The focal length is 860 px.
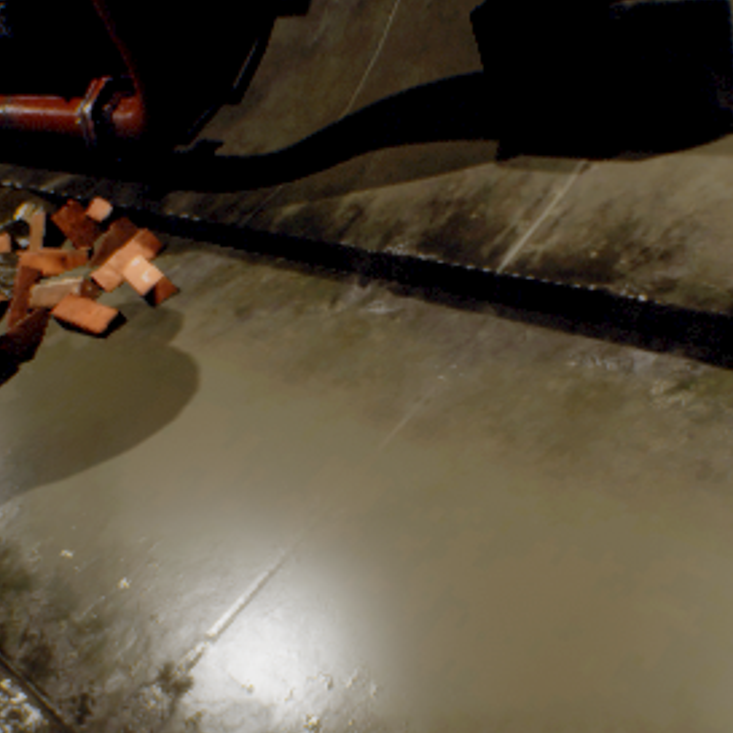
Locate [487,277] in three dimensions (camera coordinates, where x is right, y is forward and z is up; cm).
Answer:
(36, 259, 26)

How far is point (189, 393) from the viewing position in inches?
114

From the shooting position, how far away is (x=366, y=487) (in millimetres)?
2252

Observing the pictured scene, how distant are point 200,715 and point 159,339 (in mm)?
1642

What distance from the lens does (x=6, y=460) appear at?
9.78 feet

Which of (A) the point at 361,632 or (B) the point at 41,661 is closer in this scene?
(A) the point at 361,632

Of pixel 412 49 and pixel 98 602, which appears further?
pixel 412 49

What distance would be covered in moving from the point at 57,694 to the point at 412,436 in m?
1.12

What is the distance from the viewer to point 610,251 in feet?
7.91

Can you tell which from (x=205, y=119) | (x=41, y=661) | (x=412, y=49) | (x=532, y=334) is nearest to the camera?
(x=41, y=661)

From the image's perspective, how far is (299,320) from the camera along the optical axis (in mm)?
2976

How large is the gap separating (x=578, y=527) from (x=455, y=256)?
3.50ft

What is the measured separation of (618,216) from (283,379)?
1.13 metres

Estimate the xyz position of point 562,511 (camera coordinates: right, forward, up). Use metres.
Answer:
(0.45, 1.96, -0.34)

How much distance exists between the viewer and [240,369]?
288 cm

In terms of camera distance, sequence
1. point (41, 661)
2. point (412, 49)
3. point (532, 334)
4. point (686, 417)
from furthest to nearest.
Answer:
point (412, 49)
point (532, 334)
point (41, 661)
point (686, 417)

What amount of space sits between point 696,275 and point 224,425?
56.5 inches

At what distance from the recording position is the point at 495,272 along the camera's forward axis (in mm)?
2558

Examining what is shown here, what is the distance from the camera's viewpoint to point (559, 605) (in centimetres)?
178

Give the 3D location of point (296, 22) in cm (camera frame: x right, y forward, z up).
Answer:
(-32, 415, 159)

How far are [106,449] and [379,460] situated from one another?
1.02 metres

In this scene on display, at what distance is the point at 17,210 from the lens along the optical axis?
461 centimetres

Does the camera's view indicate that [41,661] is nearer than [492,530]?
No
